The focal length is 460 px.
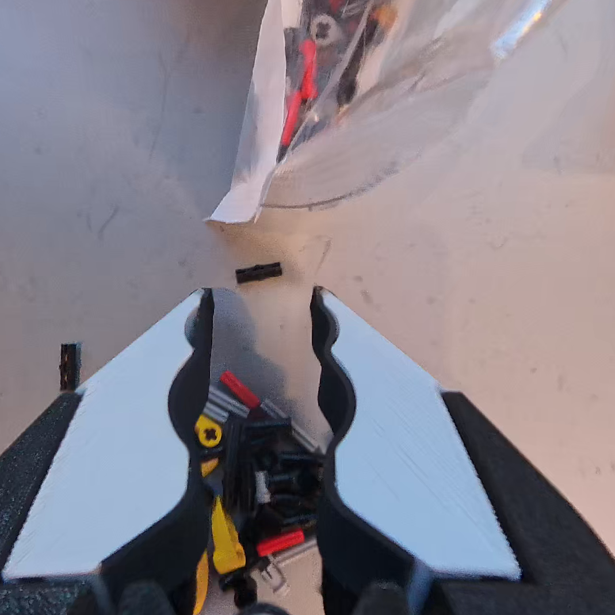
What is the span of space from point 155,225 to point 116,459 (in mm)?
106

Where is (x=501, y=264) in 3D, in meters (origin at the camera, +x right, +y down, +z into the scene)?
(0.068, -0.014, 0.174)

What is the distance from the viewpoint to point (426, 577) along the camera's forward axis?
6.1 centimetres

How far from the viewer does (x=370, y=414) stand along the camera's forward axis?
0.089 metres

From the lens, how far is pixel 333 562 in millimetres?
74

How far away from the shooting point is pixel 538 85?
0.611 feet

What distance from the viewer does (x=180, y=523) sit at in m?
0.065

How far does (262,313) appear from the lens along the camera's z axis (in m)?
0.162

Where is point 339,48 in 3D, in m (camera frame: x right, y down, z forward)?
(0.006, -0.059, 0.113)

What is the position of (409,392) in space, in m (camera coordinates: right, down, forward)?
(0.020, 0.018, 0.095)

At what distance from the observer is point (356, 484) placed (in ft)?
0.241

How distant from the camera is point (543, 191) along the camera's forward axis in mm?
180

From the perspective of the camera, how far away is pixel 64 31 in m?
0.171
